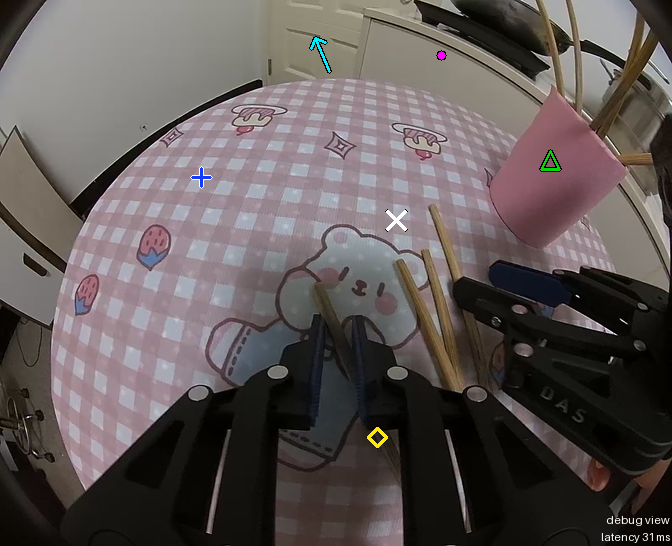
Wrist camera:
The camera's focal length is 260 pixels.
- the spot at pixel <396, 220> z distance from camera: 16.0 centimeters
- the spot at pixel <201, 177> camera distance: 16.0 centimeters
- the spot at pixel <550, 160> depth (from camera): 11.8 centimeters
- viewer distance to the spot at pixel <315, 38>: 88.9 centimeters
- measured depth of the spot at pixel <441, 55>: 31.5 centimeters
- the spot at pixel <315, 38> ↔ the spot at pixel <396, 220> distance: 125.2 centimeters
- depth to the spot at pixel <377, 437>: 10.2 centimeters
